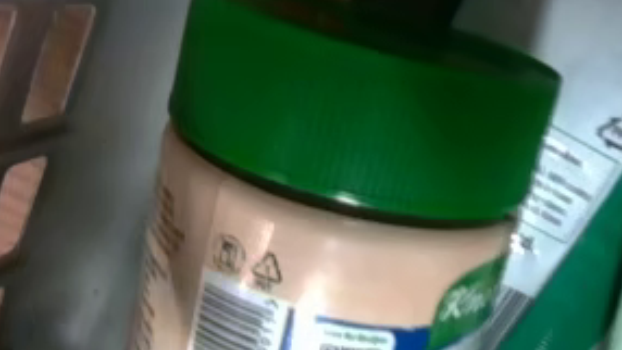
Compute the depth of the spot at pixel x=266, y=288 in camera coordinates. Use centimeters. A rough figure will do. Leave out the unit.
11
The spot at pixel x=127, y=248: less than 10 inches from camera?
yep
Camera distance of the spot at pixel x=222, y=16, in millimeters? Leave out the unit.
108
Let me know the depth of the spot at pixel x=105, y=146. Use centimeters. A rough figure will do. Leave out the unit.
17
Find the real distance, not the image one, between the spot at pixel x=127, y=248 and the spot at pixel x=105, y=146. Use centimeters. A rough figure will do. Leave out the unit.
3
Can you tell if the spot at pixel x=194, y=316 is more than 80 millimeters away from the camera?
yep
